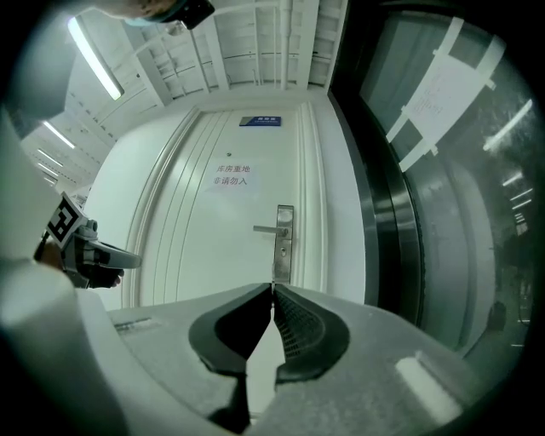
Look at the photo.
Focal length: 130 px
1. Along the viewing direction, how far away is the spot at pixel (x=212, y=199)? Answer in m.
Approximately 0.600 m.
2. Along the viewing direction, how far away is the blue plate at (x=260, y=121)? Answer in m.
Approximately 0.790 m.
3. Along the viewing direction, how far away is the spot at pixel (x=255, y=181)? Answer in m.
Approximately 0.624 m.
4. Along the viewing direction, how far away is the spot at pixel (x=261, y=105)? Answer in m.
Approximately 0.839 m.
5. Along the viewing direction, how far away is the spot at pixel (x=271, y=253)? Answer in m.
Approximately 0.513 m.
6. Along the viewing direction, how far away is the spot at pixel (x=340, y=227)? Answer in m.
Approximately 0.498 m.
